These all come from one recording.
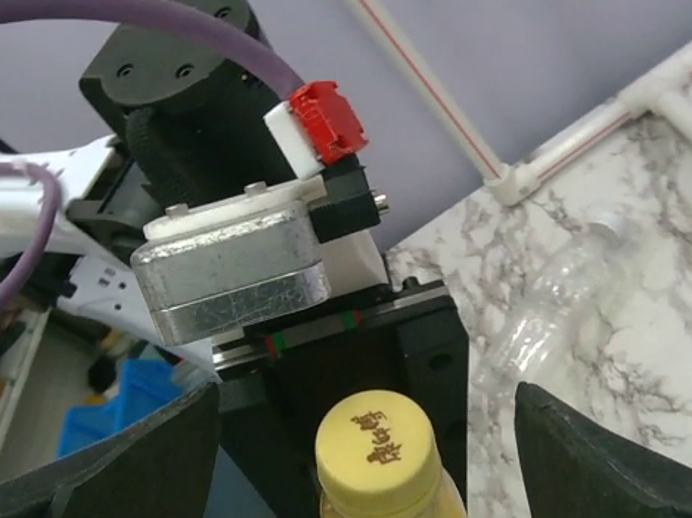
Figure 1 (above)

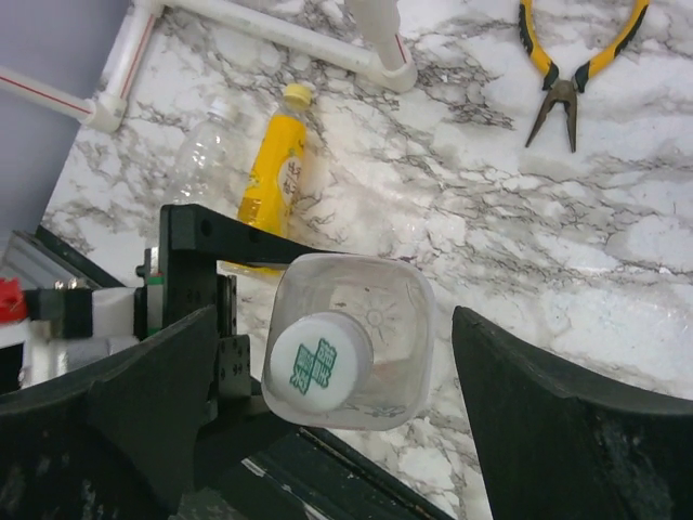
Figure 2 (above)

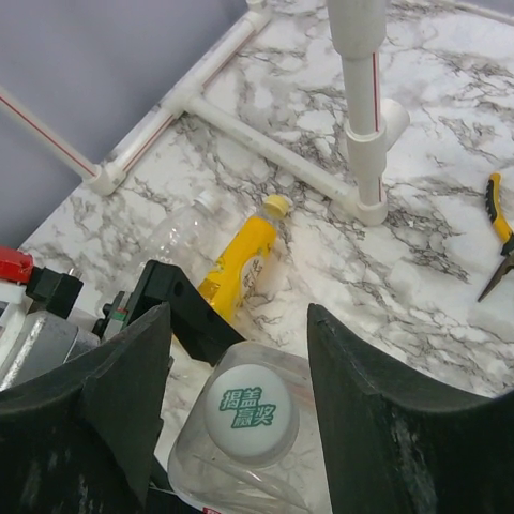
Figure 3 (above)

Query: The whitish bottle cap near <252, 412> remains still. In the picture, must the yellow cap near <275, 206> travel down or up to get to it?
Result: down
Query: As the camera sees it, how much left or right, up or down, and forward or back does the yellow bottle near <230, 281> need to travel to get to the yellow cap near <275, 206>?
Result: 52 mm right, 89 mm up, 61 mm forward
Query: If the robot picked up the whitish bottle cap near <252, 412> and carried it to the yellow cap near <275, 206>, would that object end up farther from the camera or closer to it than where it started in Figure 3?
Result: farther
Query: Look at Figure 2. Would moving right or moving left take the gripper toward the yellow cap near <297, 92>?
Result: left
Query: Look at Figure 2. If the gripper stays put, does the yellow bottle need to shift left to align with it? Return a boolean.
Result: false
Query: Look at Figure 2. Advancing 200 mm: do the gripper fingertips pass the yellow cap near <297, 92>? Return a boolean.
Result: false
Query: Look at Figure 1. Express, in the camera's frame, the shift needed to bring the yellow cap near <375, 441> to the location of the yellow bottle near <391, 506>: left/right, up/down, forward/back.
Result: 4 mm right, 14 mm down, 4 mm back
